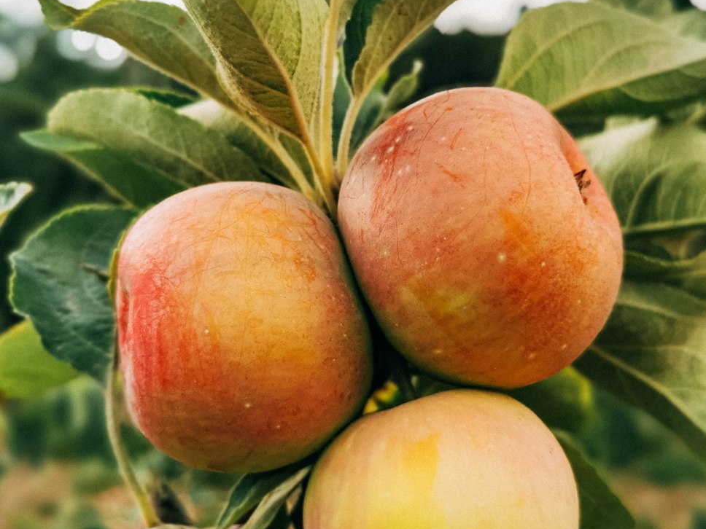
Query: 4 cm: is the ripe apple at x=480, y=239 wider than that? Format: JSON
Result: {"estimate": true}
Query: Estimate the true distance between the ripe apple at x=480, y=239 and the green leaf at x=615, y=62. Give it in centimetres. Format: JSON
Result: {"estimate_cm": 9}
